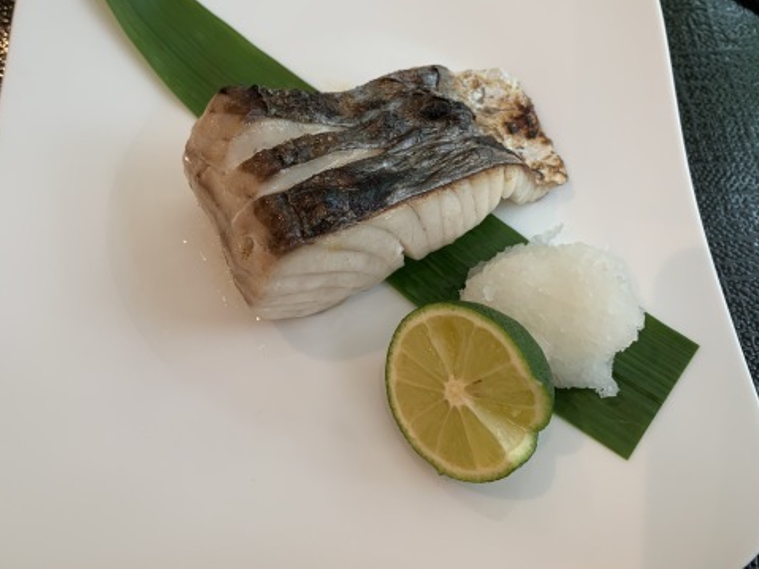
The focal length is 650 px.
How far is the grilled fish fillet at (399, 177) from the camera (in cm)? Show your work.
Edge pixels: (222, 251), (525, 91)
True span ≈ 9.8 cm
Span in the image = √((525 - 222)² + (251 - 91)²) = 343 px
Depth = focal length × true span / span in the image = 650 × 9.8 / 343 = 18.6 cm
